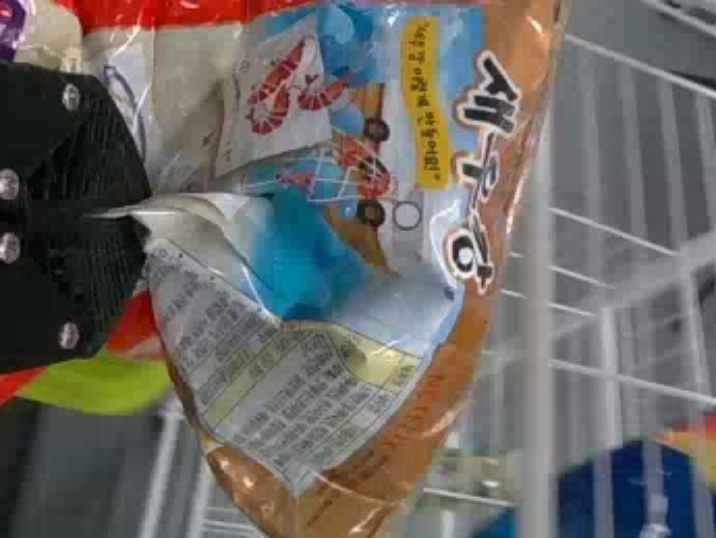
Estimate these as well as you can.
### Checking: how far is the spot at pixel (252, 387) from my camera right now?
about 17.5 cm

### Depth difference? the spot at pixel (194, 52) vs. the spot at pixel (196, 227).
about 2.6 cm

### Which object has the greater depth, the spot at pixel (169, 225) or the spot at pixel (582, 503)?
the spot at pixel (582, 503)

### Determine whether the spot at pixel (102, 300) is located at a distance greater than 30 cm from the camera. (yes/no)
no

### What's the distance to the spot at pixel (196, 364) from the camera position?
about 17.9 cm

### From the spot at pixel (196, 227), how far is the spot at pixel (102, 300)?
about 2.3 cm

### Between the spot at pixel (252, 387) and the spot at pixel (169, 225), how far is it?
about 3.8 cm

